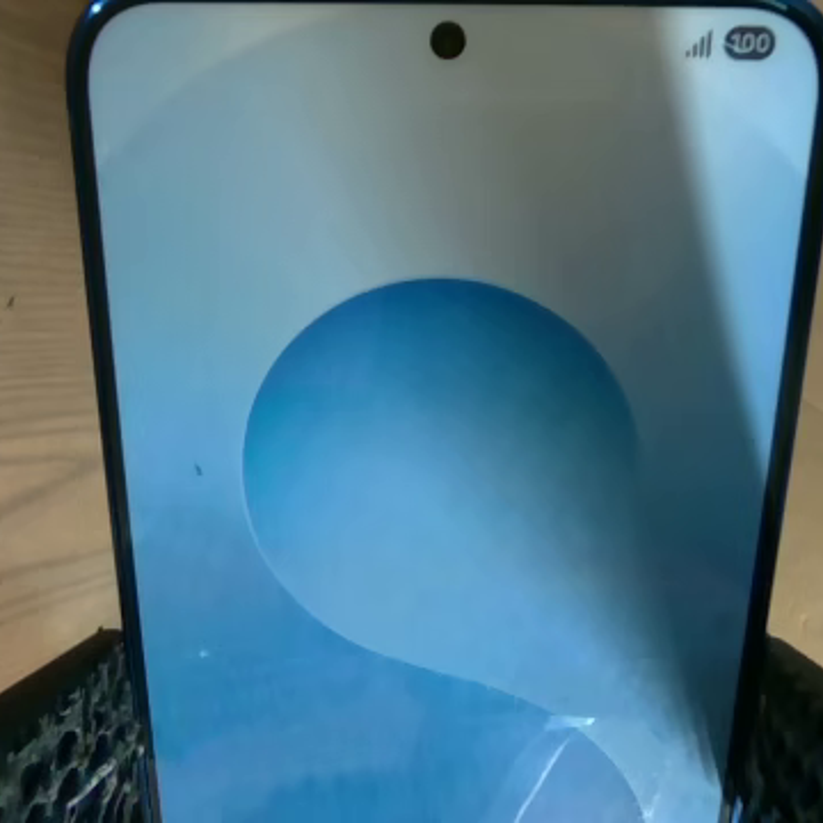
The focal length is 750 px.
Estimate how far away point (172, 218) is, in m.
0.073
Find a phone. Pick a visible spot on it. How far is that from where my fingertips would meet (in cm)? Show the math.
Where the fingertips would meet: pixel (439, 675), depth ≈ 9.5 cm
Phone: pixel (453, 216), depth ≈ 7.3 cm
Forward = object depth − fingertip depth = 7.3 − 9.5 = -2.2 cm
Right of the fingertips ≈ 0.2 cm
Down from the fingertips ≈ -5.3 cm
Total distance = √(forward² + right² + down²) = √((-2.2)² + 0.2² + (-5.3)²) = 5.7 cm
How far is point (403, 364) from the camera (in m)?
0.077
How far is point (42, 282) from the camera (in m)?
0.285
